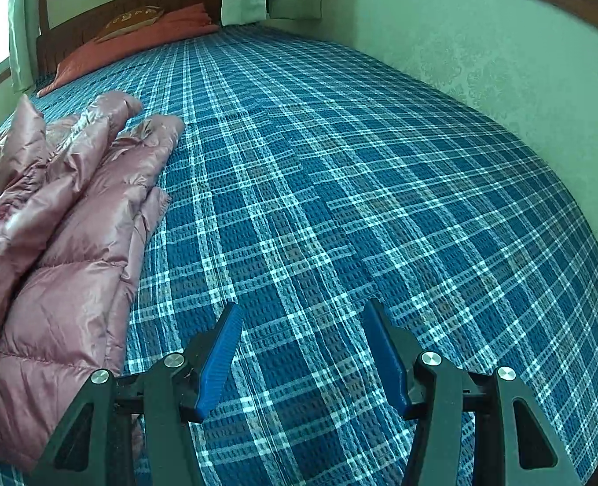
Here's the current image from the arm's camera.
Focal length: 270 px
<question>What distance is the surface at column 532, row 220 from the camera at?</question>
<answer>20.6 cm</answer>
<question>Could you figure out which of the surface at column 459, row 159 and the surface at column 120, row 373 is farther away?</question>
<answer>The surface at column 459, row 159</answer>
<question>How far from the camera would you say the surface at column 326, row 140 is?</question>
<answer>25.9 cm</answer>
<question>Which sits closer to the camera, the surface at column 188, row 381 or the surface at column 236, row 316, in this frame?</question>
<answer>The surface at column 188, row 381</answer>
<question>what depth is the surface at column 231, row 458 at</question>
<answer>9.8 cm</answer>
